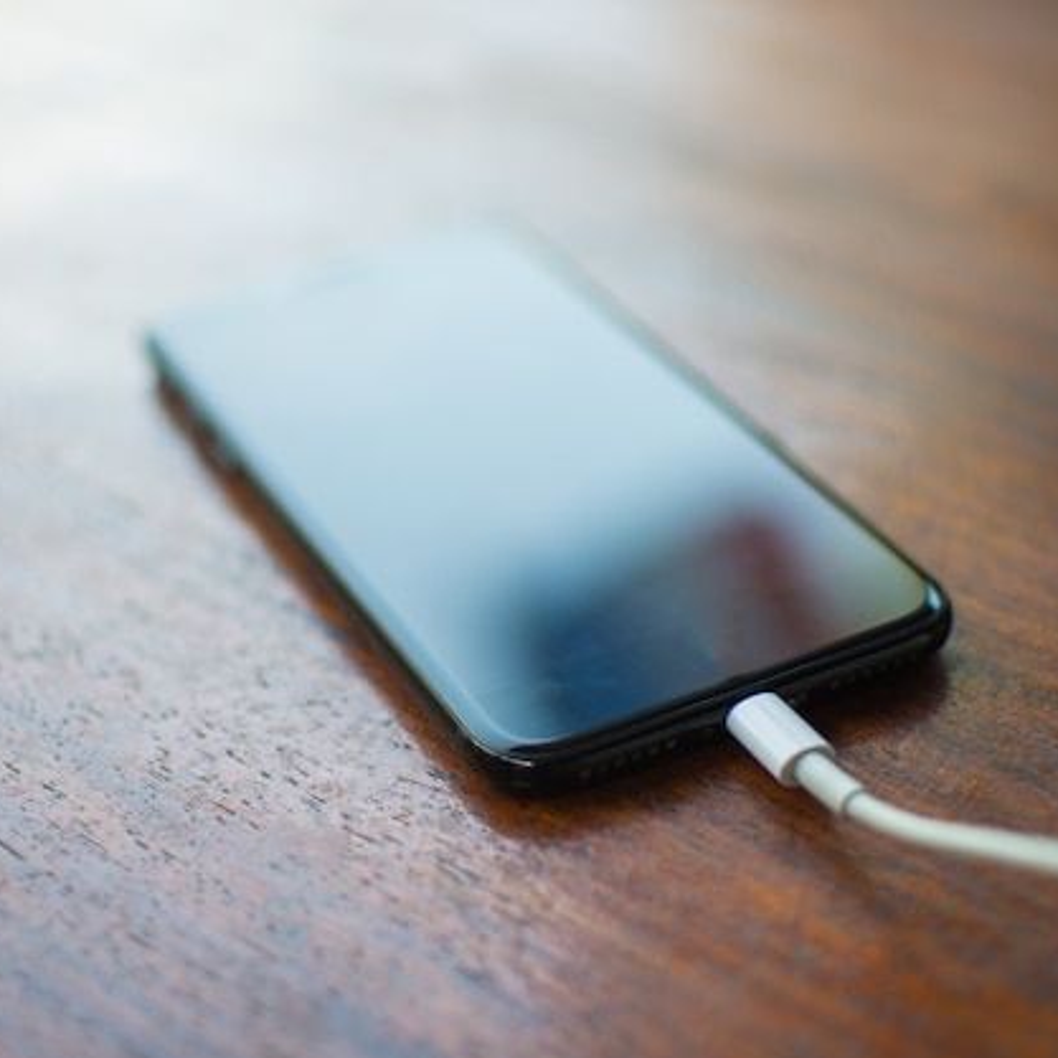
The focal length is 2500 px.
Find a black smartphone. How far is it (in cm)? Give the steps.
Location: (536, 501)
Edges: (186, 310), (856, 676)
Size in the image = sqrt((856 - 186)^2 + (676 - 310)^2) = 763 px
Real size: about 11.5 cm
Distance = focal length * real size / size in the image = 2500 * 11.5 / 763 = 37.7 cm
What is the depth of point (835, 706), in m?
0.35
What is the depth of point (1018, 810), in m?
0.33
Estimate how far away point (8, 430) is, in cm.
41.7
